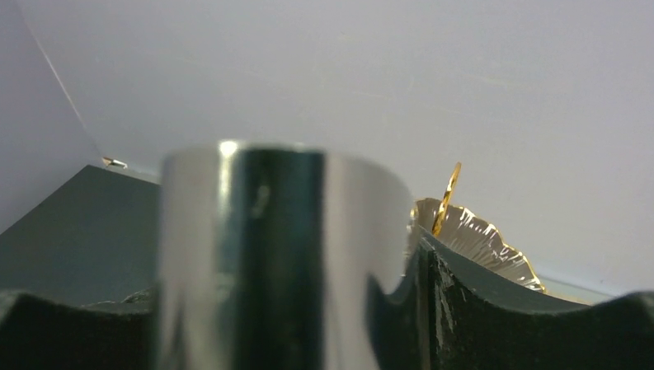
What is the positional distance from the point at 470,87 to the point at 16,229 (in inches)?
25.86

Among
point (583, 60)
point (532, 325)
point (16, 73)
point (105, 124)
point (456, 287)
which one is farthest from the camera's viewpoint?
point (105, 124)

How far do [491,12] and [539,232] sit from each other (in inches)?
12.58

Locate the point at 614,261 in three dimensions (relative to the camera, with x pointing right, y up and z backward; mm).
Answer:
(413, -110, -490)

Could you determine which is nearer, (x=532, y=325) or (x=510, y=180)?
(x=532, y=325)

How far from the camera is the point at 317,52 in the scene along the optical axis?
17.19 inches

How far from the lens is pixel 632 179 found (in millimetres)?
406

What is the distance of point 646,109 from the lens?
35.4 centimetres

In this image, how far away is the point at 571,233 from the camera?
48.4 centimetres

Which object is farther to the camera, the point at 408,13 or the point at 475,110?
the point at 475,110

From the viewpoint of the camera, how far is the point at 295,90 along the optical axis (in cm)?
48.3

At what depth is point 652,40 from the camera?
318mm

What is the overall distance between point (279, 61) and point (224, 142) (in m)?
0.192

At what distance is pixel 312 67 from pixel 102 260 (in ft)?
1.276

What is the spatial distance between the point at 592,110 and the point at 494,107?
0.100m

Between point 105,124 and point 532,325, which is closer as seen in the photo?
point 532,325

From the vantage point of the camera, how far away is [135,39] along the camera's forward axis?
0.513m

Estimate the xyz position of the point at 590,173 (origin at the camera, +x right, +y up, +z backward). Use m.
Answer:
(0.321, 0.014, -0.420)

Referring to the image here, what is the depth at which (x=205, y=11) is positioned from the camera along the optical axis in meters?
0.450

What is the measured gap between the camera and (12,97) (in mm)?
562

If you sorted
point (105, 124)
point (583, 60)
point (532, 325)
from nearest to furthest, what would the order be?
point (532, 325), point (583, 60), point (105, 124)

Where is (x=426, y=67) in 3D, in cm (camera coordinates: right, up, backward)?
(11.4, 13.3, -40.5)

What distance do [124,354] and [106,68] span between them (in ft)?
2.089
